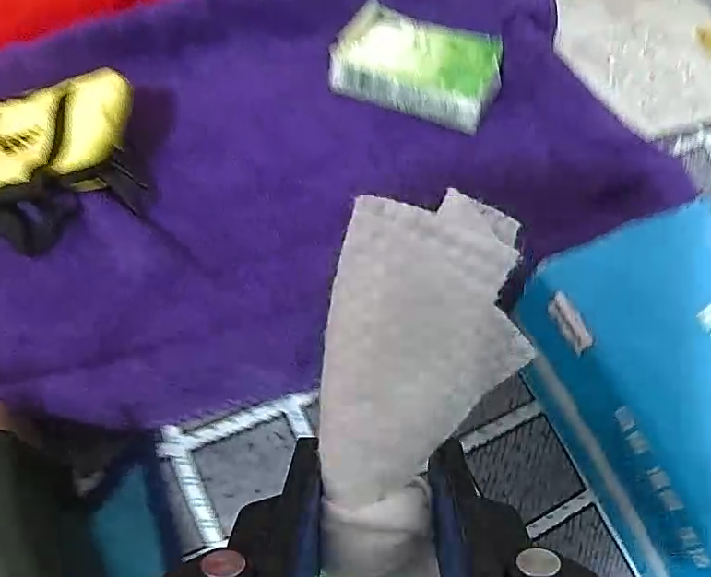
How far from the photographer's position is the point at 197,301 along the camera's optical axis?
20.9 centimetres

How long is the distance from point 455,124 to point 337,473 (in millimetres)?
200

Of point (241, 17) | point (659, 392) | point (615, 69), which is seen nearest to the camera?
point (659, 392)

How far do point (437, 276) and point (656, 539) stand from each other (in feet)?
0.403

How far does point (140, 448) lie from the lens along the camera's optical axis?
182mm

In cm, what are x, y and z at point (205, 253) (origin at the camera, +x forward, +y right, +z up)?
(22.0, -6.0, 1.4)

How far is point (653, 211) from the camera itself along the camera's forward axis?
20.8 centimetres

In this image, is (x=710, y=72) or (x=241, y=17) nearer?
(x=241, y=17)

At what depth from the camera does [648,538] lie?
0.152 m

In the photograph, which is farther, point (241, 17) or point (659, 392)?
point (241, 17)

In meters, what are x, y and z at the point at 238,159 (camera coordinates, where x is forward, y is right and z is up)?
(0.247, -0.053, 0.058)

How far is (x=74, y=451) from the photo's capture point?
0.556 ft

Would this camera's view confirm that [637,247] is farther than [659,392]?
Yes

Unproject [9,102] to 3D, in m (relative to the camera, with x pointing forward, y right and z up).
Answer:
(0.239, -0.176, 0.096)

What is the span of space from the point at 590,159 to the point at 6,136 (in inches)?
10.65

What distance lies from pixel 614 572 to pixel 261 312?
162 millimetres

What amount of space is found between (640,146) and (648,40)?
0.188 meters

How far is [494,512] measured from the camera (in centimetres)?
8.9

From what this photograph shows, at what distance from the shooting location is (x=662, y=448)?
13.9cm

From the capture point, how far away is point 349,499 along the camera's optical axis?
100 mm

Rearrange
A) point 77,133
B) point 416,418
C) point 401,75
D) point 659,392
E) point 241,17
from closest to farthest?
point 416,418 < point 659,392 < point 77,133 < point 401,75 < point 241,17

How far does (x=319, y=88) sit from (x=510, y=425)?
0.601 ft

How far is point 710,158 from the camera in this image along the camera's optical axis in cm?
26.2
